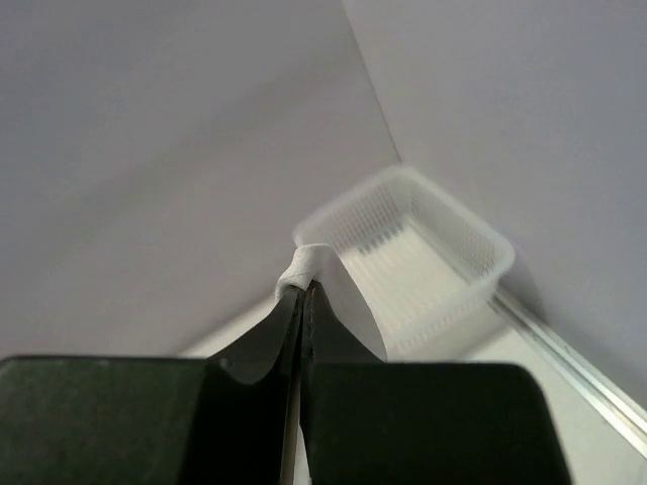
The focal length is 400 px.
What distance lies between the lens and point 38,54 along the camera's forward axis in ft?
1.64

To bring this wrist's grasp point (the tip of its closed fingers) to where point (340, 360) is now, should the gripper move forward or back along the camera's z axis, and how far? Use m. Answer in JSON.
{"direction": "back", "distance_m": 0.072}

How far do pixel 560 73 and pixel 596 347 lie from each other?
0.36 m

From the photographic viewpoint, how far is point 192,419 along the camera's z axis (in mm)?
31

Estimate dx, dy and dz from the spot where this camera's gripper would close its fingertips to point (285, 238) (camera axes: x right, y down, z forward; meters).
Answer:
(-0.070, -0.036, 0.643)

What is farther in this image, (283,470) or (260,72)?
(260,72)

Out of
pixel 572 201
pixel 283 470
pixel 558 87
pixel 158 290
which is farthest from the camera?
pixel 158 290

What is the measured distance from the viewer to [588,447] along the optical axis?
0.45m

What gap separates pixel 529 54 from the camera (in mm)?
332

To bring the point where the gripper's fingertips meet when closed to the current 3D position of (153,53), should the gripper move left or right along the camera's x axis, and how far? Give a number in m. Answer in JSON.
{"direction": "left", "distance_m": 0.231}

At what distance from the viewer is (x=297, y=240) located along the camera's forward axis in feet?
2.50

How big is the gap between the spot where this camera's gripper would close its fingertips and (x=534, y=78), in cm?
31.8

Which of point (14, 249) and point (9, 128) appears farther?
point (14, 249)

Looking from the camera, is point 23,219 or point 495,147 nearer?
point 495,147

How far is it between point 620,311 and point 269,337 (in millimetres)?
469

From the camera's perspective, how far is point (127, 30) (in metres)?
0.52

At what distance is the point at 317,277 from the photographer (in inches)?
5.61

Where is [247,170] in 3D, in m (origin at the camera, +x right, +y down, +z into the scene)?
(-0.133, -0.136, 0.687)

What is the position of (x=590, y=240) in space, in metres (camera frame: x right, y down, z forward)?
(0.272, -0.008, 0.399)

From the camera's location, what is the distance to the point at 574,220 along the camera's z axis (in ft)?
1.32

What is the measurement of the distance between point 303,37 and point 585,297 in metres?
0.53

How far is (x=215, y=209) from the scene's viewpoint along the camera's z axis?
70.4cm

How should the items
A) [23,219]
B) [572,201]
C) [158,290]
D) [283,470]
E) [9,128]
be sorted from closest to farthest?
[283,470], [572,201], [9,128], [23,219], [158,290]

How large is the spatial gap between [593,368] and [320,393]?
624 millimetres

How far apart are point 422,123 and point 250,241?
380mm

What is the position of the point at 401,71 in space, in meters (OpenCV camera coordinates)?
(0.111, -0.252, 0.558)

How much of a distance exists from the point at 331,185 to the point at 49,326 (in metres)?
0.58
